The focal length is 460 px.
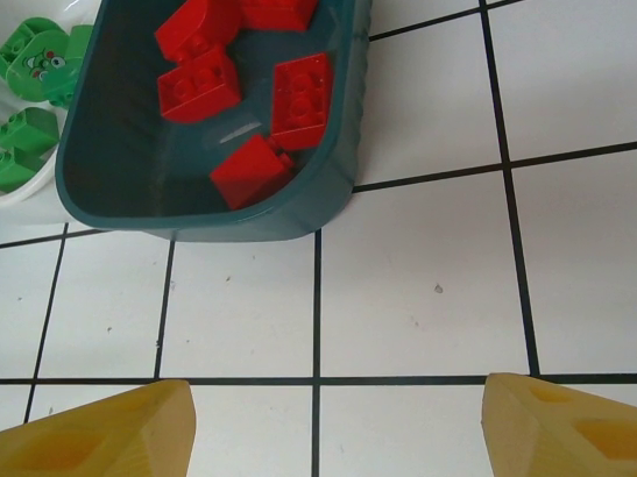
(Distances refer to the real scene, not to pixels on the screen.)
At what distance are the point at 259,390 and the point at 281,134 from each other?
13.6cm

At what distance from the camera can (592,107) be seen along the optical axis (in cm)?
21.5

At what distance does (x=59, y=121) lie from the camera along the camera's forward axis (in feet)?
1.23

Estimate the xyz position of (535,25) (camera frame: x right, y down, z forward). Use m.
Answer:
(0.116, -0.114, 0.240)

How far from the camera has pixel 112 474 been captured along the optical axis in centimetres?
6.2

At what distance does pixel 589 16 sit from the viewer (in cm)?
22.9

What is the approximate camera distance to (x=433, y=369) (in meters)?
0.21

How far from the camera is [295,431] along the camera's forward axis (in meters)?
0.22

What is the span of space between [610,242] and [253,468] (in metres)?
0.20

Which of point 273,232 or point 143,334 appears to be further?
point 143,334

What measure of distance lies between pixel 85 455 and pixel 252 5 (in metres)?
0.29

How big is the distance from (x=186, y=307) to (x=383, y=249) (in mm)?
122

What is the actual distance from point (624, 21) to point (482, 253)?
137 millimetres

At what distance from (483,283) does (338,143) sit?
93mm

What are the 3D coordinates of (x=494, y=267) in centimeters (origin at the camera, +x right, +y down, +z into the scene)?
(8.1, 1.3, 21.1)

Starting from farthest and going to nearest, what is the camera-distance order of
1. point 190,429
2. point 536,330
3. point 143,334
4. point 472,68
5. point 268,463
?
point 143,334, point 472,68, point 268,463, point 536,330, point 190,429

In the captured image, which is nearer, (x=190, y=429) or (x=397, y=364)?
(x=190, y=429)

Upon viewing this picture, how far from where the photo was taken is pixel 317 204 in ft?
0.70

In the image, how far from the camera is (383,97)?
0.863ft

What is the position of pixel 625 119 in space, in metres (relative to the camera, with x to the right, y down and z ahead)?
(0.142, -0.055, 0.208)

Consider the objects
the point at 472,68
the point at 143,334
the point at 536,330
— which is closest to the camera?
the point at 536,330

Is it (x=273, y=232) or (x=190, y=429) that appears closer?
(x=190, y=429)

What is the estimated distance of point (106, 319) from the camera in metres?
0.29
